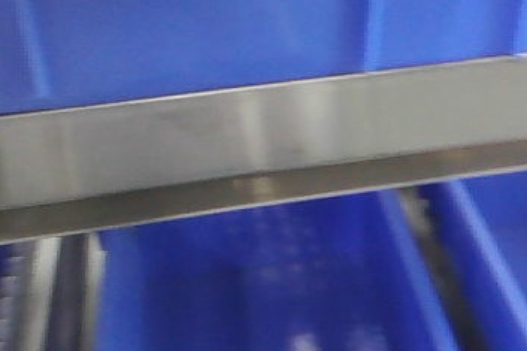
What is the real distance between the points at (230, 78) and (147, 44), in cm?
5.6
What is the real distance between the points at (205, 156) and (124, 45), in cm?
9.3
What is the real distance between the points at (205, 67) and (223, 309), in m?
0.633
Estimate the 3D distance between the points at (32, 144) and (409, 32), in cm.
23.7
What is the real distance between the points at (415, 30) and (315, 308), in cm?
63.4
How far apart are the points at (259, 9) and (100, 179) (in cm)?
15.1
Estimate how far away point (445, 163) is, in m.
0.542
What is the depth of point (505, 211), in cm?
107.8
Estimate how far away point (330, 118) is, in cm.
47.4
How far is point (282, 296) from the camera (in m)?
1.004
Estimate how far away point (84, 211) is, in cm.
50.0
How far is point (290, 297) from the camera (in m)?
1.003
